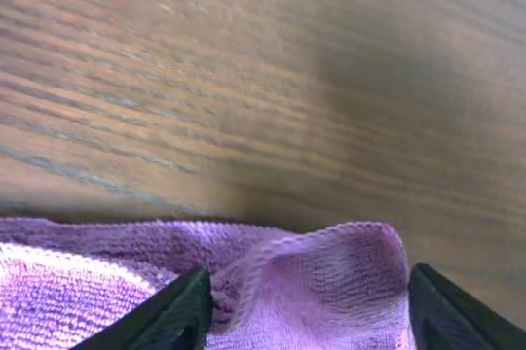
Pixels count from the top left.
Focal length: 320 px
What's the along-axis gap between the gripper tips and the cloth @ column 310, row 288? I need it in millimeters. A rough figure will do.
About 15 millimeters.
